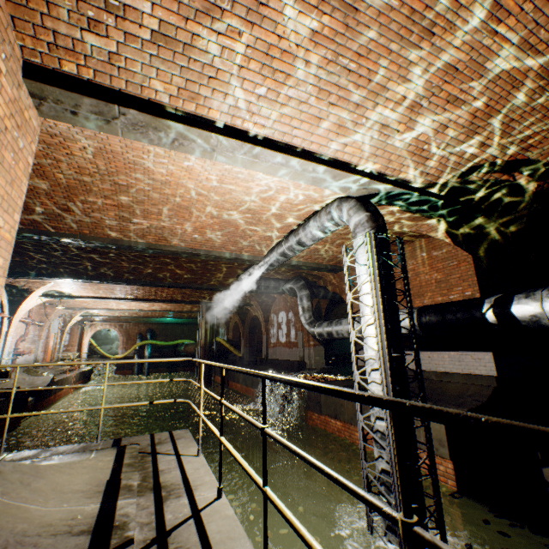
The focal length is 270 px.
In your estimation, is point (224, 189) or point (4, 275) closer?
point (4, 275)

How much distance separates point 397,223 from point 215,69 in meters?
6.05

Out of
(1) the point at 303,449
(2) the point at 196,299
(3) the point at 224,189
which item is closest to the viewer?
(3) the point at 224,189

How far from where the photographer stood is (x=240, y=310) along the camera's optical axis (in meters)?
22.9

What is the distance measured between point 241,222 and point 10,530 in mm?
6387

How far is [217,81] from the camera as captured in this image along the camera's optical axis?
3.26 m

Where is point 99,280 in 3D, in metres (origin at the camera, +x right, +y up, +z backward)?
(-7.28, -0.27, -11.45)

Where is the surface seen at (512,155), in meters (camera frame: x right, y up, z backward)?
(4.21, 2.10, -4.86)

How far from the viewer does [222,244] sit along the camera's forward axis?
27.4 ft

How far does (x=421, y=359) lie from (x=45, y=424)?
17.5 metres

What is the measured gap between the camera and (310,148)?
425 cm

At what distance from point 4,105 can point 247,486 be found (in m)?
15.2

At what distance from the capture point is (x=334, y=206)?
18.7 ft

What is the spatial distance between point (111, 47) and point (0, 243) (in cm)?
230

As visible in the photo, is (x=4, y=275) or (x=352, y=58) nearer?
(x=4, y=275)

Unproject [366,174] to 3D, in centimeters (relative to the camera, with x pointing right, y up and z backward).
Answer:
(161, 175, -480)

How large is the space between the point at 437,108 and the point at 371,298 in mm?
2872

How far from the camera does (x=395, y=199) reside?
5.47 m

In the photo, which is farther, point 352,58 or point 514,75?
point 514,75

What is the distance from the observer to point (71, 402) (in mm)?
17688

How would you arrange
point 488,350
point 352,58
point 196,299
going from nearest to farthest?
point 352,58, point 488,350, point 196,299

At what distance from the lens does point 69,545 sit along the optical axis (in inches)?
79.0

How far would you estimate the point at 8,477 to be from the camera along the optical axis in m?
2.58
